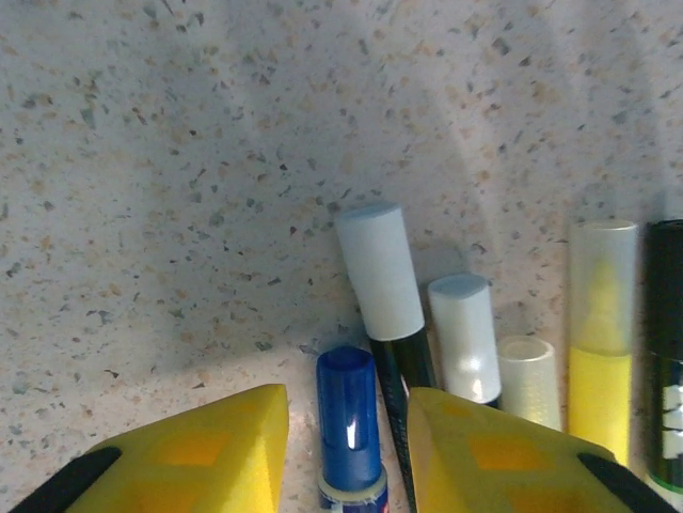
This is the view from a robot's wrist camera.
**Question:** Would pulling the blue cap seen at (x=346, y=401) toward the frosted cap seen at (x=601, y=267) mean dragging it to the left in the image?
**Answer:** no

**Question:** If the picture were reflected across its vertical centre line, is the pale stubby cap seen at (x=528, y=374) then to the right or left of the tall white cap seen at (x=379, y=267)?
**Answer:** left

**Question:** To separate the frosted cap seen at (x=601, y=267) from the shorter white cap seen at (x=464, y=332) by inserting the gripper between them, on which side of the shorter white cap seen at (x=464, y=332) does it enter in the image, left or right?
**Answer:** right

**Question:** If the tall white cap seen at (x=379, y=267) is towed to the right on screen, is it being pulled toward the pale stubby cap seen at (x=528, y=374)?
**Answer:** yes

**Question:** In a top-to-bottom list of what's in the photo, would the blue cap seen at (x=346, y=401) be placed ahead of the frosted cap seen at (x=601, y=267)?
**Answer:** no

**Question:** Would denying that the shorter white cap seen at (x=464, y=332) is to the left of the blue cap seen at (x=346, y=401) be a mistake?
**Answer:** no

